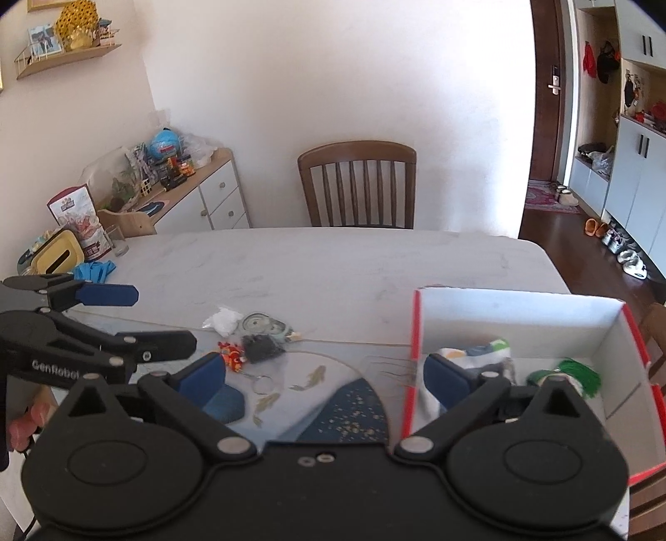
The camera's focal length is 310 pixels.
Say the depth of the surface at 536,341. about 31.6 cm
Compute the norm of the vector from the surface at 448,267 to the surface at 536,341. about 22.0 cm
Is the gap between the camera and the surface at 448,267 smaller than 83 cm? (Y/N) Y
